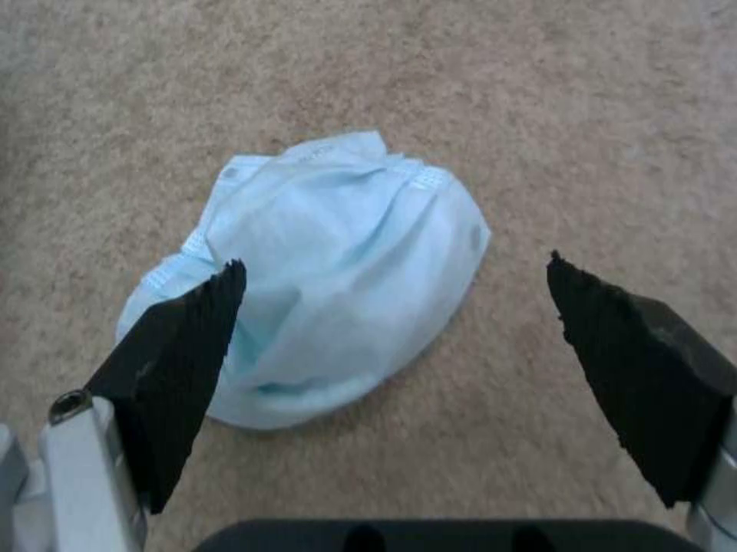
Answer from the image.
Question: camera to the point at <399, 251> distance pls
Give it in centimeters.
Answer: ~12.4 cm

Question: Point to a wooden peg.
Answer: Wooden peg not found

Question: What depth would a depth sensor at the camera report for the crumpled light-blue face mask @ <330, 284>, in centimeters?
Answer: ~11.8 cm

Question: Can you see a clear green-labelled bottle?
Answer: No

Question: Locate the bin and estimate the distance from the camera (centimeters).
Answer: No bin visible

